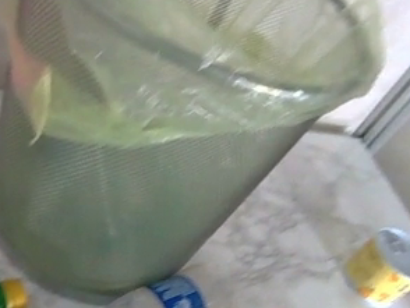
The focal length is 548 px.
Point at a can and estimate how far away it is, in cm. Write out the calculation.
Location: (387, 267)
Opposite edges: (364, 243), (408, 291)
Size in the image = sqrt((408 - 364)^2 + (291 - 243)^2) = 65 px
Real size: about 7.2 cm
Distance from the camera = focal length * real size / size in the image = 548 * 7.2 / 65 = 60.7 cm
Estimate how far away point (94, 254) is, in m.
0.439
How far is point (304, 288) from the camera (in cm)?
62.3
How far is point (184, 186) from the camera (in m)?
0.379
